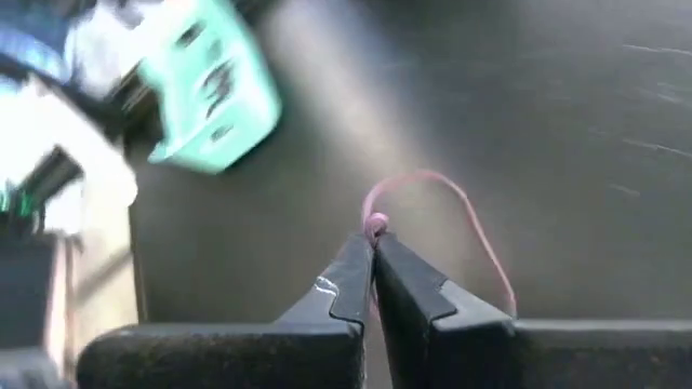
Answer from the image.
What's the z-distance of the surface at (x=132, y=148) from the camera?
16.7 in.

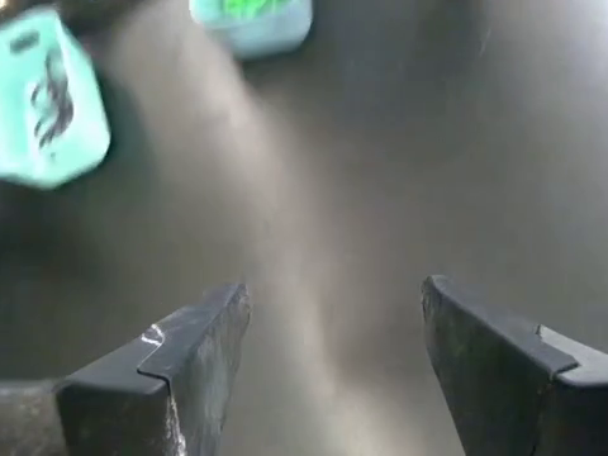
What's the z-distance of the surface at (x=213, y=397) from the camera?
3.1 in.

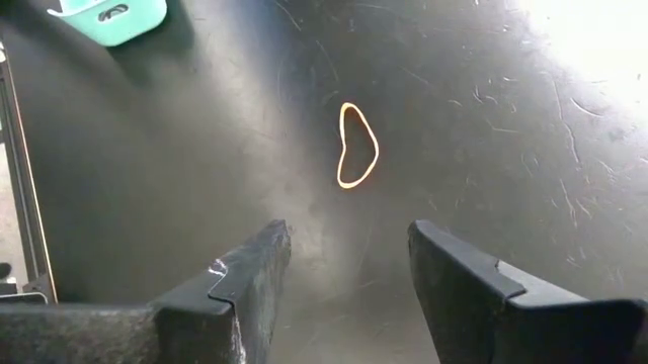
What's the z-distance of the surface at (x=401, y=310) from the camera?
9.9 in.

